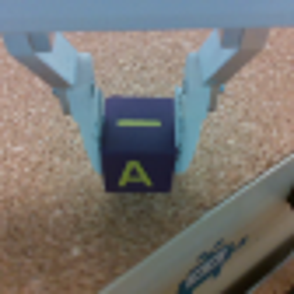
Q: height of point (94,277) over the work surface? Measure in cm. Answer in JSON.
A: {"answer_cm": 0.0}
